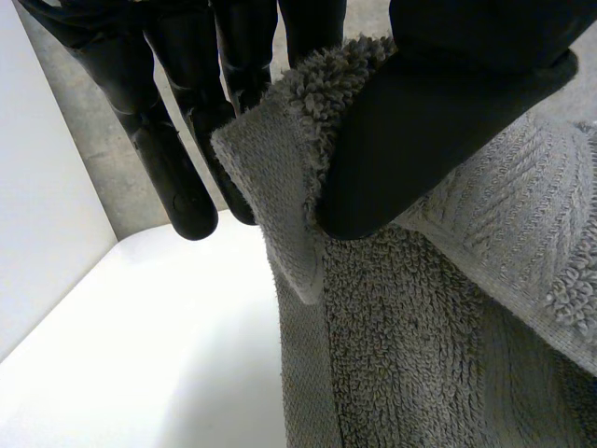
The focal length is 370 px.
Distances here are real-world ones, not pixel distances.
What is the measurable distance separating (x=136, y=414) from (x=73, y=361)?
11.3cm

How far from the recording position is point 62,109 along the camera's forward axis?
0.548 meters

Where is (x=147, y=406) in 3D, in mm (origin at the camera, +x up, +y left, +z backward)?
(-113, 96, -230)

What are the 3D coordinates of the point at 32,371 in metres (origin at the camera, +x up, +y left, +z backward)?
(-0.121, 0.224, -0.304)

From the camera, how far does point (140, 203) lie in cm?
61.0

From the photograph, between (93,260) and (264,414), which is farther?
(93,260)

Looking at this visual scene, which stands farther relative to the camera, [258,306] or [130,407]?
[258,306]

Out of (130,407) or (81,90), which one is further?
(81,90)

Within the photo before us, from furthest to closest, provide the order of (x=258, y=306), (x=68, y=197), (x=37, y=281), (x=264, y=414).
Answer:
(x=68, y=197), (x=37, y=281), (x=258, y=306), (x=264, y=414)

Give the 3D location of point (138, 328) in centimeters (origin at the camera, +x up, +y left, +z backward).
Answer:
(-8.9, 14.2, -32.3)

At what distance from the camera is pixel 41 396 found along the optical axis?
269 mm

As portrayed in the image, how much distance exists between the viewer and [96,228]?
0.556 metres

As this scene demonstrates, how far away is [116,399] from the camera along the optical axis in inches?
9.58

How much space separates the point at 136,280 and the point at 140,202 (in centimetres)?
22.4

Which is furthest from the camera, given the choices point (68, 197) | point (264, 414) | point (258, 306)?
point (68, 197)

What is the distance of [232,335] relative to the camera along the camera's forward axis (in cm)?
27.8

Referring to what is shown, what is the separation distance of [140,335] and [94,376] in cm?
4.6

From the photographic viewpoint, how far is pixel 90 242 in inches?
20.78

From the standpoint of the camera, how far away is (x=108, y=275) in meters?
0.463

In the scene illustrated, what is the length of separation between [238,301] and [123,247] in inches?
12.62

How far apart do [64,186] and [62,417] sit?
14.19 inches

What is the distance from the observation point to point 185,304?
34.1 cm

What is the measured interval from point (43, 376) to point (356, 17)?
0.577 meters
